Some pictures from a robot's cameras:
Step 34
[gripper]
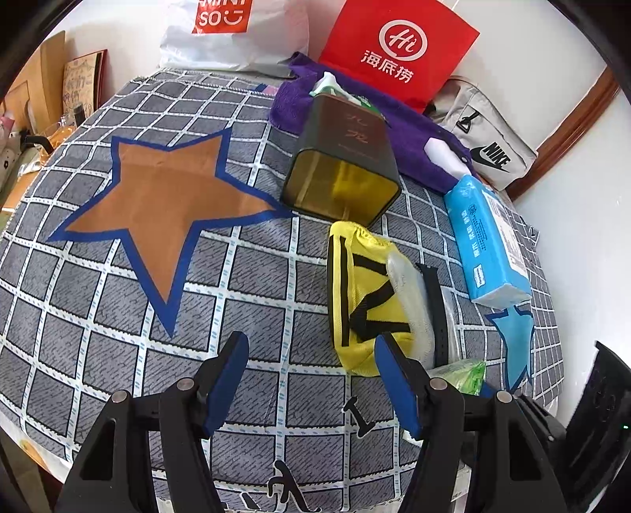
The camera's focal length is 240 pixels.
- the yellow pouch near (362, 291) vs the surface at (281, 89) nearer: yellow pouch near (362, 291)
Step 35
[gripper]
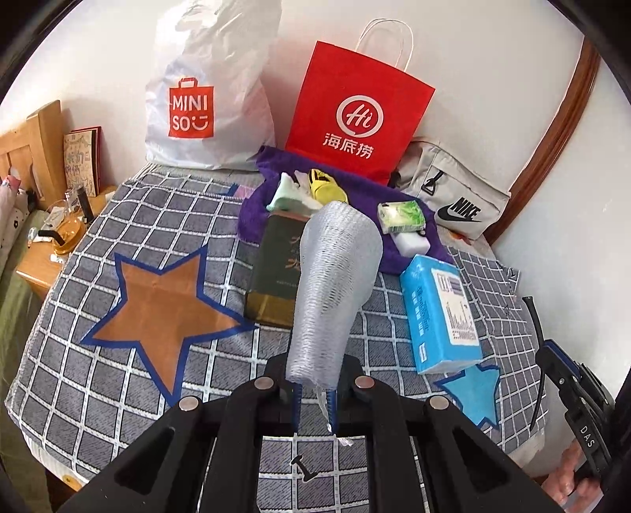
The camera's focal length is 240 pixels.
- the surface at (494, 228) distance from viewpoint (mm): 657
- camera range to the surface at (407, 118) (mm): 355
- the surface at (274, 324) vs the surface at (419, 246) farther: surface at (419, 246)
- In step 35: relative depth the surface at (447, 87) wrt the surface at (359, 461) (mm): 184
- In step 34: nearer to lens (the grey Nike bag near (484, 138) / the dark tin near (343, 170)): dark tin
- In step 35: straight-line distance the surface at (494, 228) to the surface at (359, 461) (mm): 829
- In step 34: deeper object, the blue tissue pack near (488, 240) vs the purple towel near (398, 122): purple towel
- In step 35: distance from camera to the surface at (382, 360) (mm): 269
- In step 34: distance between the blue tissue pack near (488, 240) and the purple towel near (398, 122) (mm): 278
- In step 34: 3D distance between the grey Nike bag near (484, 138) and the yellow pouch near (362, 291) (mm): 496
